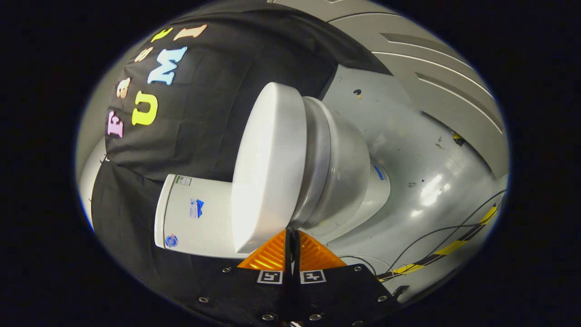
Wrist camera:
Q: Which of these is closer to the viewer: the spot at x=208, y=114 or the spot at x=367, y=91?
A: spot at x=367, y=91
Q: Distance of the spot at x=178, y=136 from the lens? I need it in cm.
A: 86.4
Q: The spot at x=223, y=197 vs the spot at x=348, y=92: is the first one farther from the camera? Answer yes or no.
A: No
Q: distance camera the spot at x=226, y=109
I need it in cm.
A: 84.8
